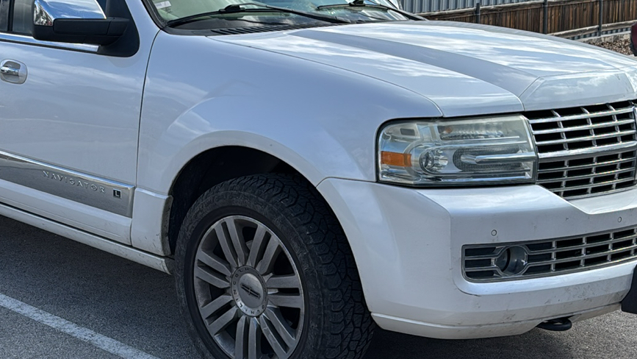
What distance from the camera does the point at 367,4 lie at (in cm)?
495

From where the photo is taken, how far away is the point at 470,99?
3389 millimetres

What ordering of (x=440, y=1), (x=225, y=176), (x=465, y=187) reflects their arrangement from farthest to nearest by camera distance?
(x=440, y=1) → (x=225, y=176) → (x=465, y=187)

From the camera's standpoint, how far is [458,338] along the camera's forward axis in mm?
3418

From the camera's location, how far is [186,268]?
393 cm

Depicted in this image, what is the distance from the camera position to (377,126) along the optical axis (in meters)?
3.32

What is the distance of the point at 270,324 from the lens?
3.75 meters

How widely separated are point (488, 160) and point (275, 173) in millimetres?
817

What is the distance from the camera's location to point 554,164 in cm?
350

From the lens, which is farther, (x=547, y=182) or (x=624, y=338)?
(x=624, y=338)

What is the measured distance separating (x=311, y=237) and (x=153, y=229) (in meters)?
0.92

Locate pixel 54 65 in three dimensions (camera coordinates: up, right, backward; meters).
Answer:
(0.53, -1.22, -4.36)

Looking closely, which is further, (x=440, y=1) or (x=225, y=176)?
(x=440, y=1)

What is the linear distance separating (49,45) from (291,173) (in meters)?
1.45

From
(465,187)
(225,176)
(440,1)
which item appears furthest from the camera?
(440,1)

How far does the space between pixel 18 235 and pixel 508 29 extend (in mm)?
3294

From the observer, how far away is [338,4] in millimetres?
4793

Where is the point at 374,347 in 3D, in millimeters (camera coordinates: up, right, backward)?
(-754, 247, -4430)

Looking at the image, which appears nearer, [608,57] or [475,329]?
[475,329]

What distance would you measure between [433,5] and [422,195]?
15420mm

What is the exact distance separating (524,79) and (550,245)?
0.61m

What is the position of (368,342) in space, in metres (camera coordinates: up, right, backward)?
(-0.60, 0.18, -3.65)

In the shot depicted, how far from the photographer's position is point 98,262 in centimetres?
553
